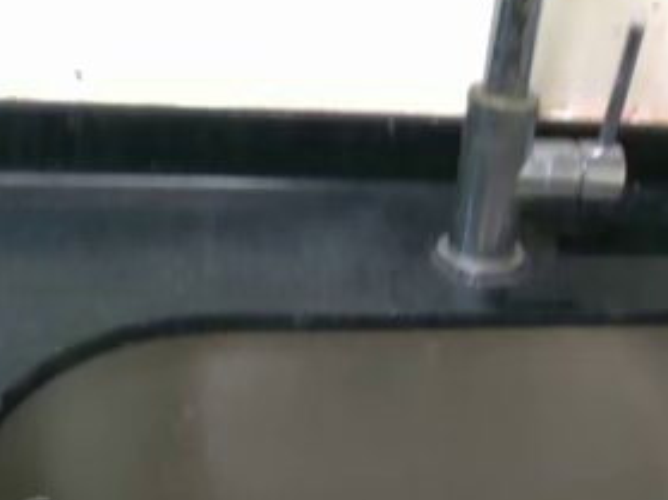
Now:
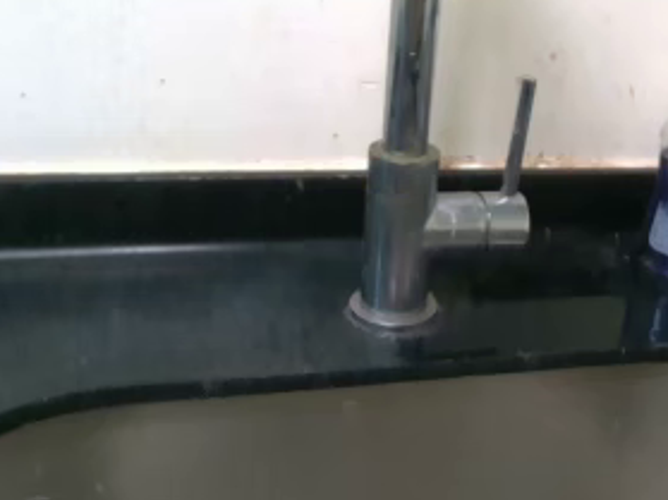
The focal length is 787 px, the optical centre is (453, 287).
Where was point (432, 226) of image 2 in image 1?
[526, 173]
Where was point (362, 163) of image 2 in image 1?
[458, 107]
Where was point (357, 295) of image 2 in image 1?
[446, 239]
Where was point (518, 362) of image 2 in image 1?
[603, 317]
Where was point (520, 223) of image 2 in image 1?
[616, 176]
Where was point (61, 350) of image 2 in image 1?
[158, 276]
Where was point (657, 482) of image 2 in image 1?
out of view
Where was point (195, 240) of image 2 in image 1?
[285, 177]
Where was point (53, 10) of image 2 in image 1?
out of view
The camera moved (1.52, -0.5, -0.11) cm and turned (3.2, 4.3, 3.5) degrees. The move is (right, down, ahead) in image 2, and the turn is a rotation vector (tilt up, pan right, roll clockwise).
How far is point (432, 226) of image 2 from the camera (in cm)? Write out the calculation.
In image 1: (526, 173)
Lens distortion: small
Corrected for the turn = (526, 173) rotated by (-3.2, -4.3, -3.5) degrees = (461, 216)
Parallax in x = 461 - 432 = 29 px
Pixels from centre = 461 - 453 = 8 px
Depth = (focal length · move right - pixels from centre · move ahead) / parallax = (787 · 1.52 - 8 · (-0.11)) / 29 = (1196.24 - (-0.88)) / 29 = 1197.12 / 29 = 41.3 cm
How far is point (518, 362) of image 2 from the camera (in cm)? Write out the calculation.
In image 1: (603, 317)
Lens distortion: small
Corrected for the turn = (603, 317) rotated by (-3.2, -4.3, -3.5) degrees = (546, 353)
Parallax in x = 546 - 518 = 28 px
Pixels from centre = 546 - 453 = 93 px
Depth = (focal length · move right - pixels from centre · move ahead) / parallax = (787 · 1.52 - 93 · (-0.11)) / 28 = (1196.24 - (-10.23)) / 28 = 1206.47 / 28 = 43.1 cm
